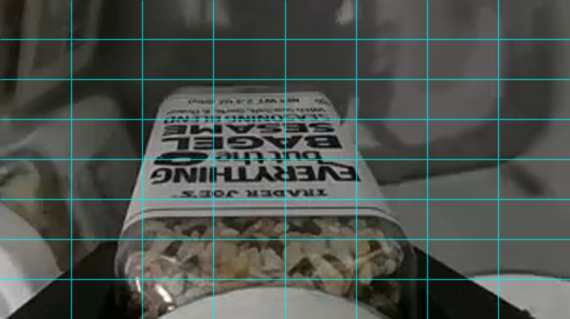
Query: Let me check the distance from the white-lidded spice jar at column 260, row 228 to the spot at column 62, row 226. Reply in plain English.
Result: roughly 56mm
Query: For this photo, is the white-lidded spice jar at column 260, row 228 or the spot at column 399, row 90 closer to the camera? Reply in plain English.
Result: Should be the white-lidded spice jar at column 260, row 228.
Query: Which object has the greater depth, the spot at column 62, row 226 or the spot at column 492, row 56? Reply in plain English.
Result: My answer is the spot at column 492, row 56.
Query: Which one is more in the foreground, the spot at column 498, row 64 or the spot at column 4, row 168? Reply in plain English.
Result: The spot at column 4, row 168 is closest.
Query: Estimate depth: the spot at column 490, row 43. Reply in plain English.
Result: The depth is 203mm.
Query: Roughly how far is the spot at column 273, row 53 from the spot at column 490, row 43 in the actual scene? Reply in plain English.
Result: My estimate is 68mm.
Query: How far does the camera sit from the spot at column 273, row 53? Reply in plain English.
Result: Approximately 199mm.
